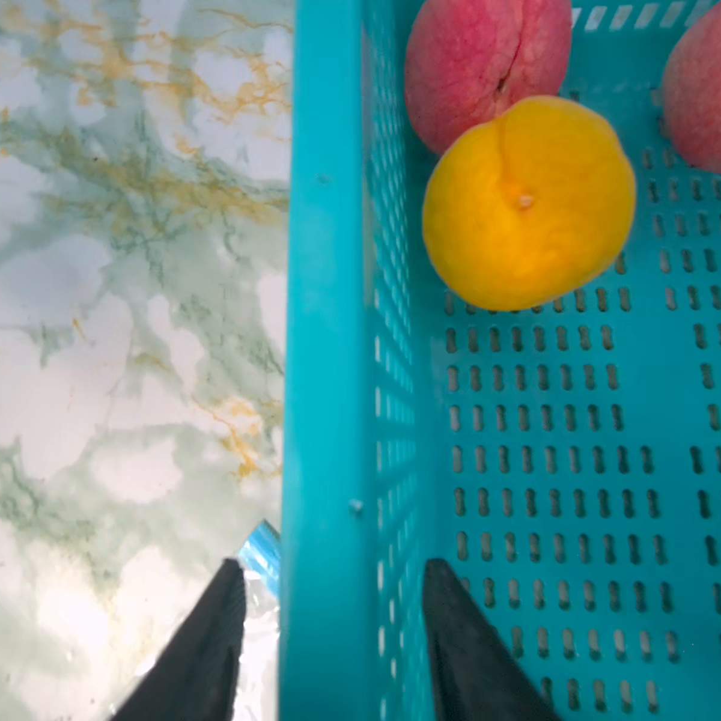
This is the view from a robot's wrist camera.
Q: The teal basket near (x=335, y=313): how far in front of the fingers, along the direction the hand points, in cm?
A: Still 1.1cm.
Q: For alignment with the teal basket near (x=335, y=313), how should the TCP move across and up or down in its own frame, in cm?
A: Move 0.2cm to the right and 5.9cm up.
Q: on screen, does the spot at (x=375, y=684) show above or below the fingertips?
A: In the picture, the spot at (x=375, y=684) is below the fingertips.
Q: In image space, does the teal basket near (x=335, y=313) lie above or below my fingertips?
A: The teal basket near (x=335, y=313) appears above the fingertips in the image.
